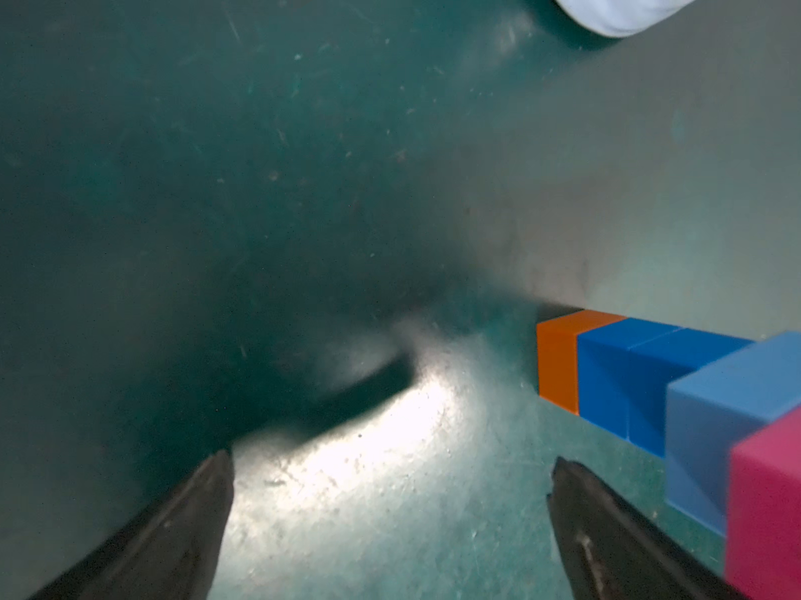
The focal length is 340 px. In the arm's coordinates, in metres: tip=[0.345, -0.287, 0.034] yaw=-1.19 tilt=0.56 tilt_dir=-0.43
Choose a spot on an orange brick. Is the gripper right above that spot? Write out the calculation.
Orange brick: pixel (558, 332)
Going straight down, the gripper lands at: (367, 444)
Offset right in the image ≈ 0.074 m
Offset up in the image ≈ 0.033 m
Image right, in the arm's axes = (cos(yaw), sin(yaw)) = (cos(-1.19), sin(-1.19)) = (0.372, -0.928)
Image up, in the arm's axes = (-sin(yaw), cos(yaw)) = (0.928, 0.372)
Move = offset right × image right + offset up × image up = 0.074 × (0.372, -0.928) + 0.033 × (0.928, 0.372) = (0.058, -0.056) m
Target = tip + move = (0.345, -0.287) + (0.058, -0.056) = (0.403, -0.343) m
Length of the move = √(0.058² + (-0.056)²) = 0.081 m
Lined up (within 0.02 m)? 0.081 ≥ 0.02, so no
